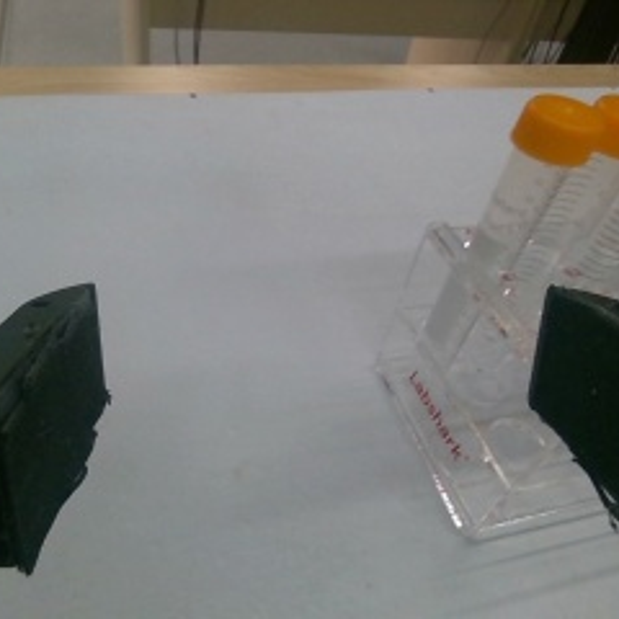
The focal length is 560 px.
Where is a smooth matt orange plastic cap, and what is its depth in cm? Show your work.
Position in the image: (558, 127)
Opposite edges: (524, 113), (591, 146)
Span in pixels = sqrt((591 - 524)^2 + (146 - 113)^2) = 75 px
True span: about 1.9 cm
Distance = focal length * true span / span in pixels = 560 * 1.9 / 75 = 14.2 cm
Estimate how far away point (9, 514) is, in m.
0.068
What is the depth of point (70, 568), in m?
0.165
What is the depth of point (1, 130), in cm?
33.7
